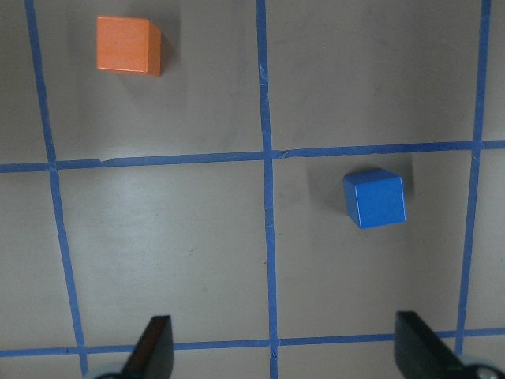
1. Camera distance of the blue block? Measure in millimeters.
373 mm
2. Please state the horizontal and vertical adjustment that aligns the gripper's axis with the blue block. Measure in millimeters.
Right: 110 mm / up: 35 mm
